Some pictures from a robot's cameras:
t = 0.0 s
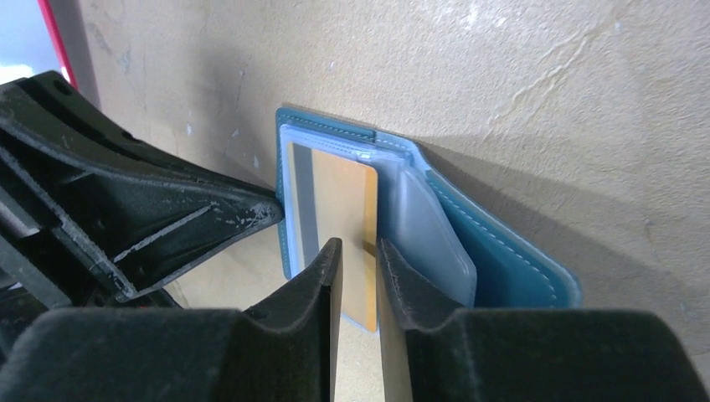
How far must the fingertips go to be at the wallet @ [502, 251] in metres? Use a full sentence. The distance separating the wallet @ [502, 251] from the fingertips is 0.057 metres.
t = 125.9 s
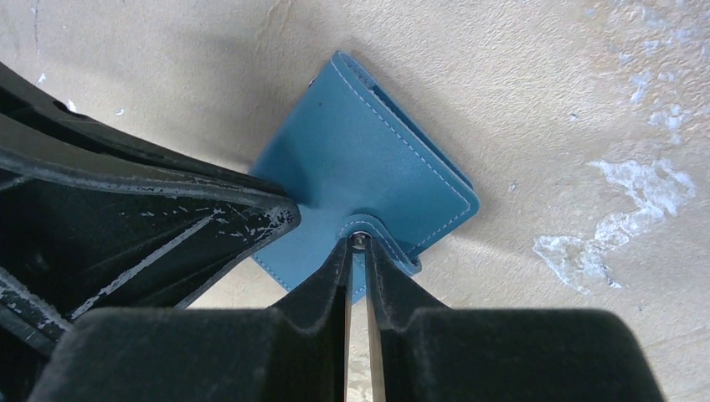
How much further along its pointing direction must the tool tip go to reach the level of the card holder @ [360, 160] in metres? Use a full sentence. The approach-axis offset between the TCP and the card holder @ [360, 160] is 0.020 metres.
